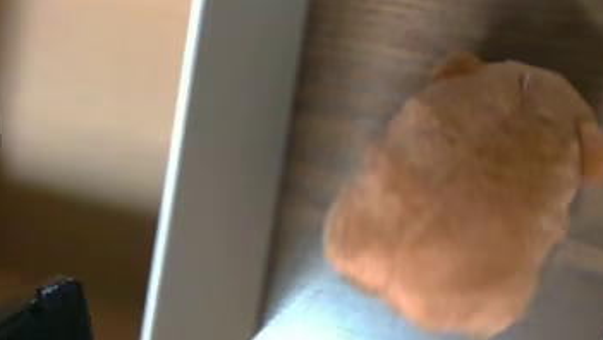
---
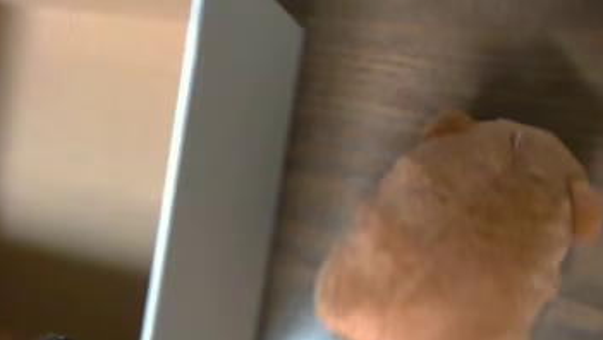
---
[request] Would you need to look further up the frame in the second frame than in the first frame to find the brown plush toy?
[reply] no
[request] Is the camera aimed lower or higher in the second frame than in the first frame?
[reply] higher
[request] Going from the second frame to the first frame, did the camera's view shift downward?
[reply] yes
